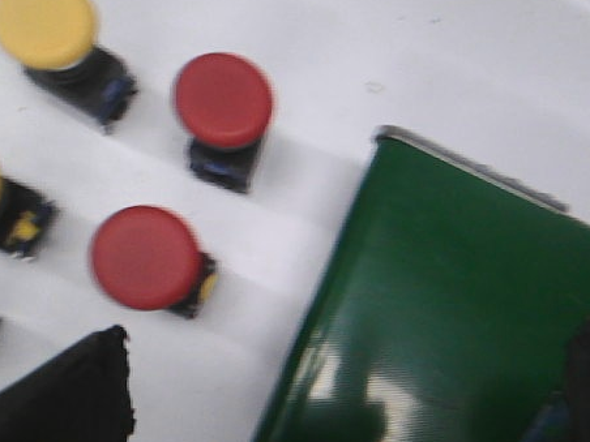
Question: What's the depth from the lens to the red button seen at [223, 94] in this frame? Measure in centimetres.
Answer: The depth is 24.1 centimetres.

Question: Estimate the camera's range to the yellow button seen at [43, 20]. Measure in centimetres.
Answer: It's roughly 23.6 centimetres from the lens.

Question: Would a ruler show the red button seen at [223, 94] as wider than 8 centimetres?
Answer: No

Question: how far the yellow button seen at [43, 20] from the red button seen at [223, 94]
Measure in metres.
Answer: Best guess: 0.070 metres.

